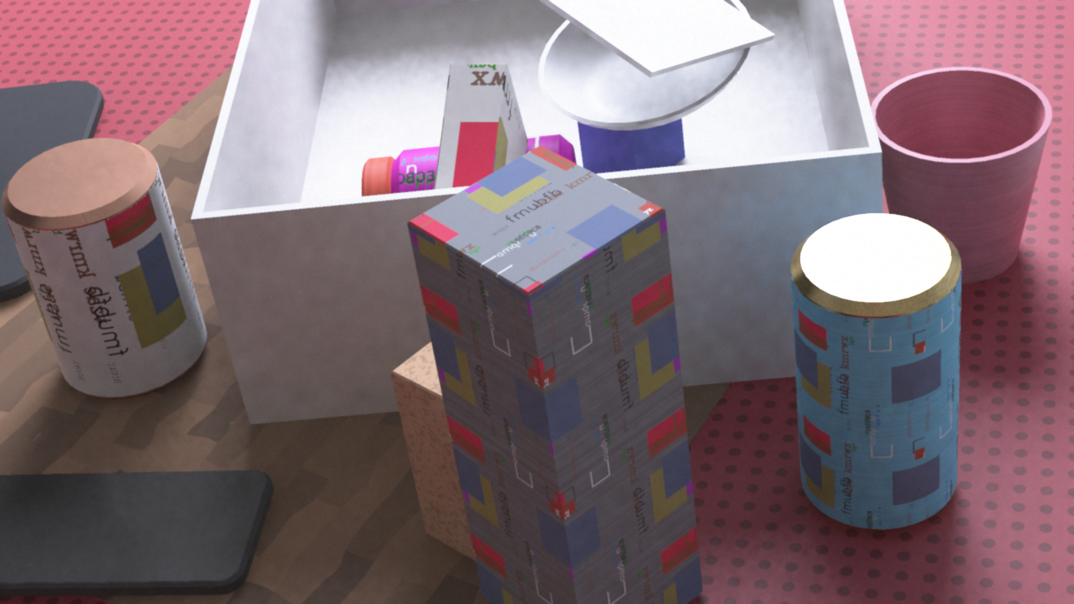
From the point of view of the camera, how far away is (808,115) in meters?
1.030

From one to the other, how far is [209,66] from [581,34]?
28.1cm

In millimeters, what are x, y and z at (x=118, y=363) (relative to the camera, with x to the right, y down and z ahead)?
(-201, 30, 889)

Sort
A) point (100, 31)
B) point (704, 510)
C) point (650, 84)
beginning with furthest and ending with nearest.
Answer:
point (100, 31)
point (650, 84)
point (704, 510)

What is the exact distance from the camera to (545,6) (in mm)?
1167

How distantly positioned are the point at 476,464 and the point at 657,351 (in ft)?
0.294

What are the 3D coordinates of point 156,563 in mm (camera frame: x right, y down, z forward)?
(-165, 114, 800)

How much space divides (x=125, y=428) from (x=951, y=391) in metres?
0.394

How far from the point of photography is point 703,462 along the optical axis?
82.2 cm

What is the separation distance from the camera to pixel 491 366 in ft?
2.165

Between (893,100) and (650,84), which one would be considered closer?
(893,100)

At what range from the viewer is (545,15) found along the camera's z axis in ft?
3.799

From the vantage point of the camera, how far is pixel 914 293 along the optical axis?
70.3 cm

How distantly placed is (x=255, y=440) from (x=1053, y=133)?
0.456m

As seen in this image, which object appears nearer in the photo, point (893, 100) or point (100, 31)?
point (893, 100)

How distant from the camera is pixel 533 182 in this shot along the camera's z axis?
0.665 meters

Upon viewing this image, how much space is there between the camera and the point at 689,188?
796 millimetres
